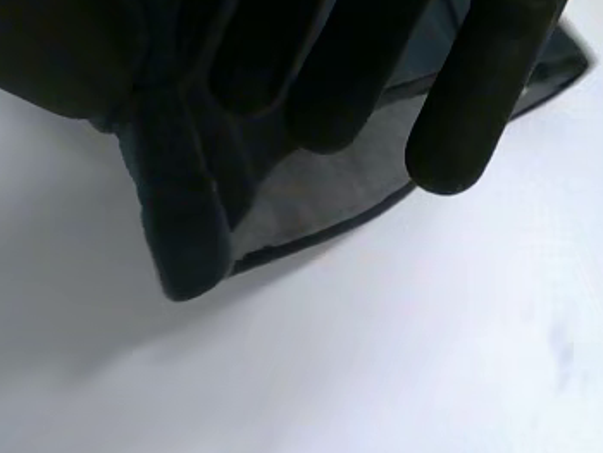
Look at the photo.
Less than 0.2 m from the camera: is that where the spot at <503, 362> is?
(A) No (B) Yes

(A)

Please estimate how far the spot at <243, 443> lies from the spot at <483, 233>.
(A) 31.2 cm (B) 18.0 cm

(B)

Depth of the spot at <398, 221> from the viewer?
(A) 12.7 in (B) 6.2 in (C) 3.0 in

(A)

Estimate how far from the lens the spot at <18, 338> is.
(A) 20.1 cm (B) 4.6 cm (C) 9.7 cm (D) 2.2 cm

(A)

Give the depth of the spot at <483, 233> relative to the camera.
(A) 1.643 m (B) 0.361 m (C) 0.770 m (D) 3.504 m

(B)

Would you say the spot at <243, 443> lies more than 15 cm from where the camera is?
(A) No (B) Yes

(B)

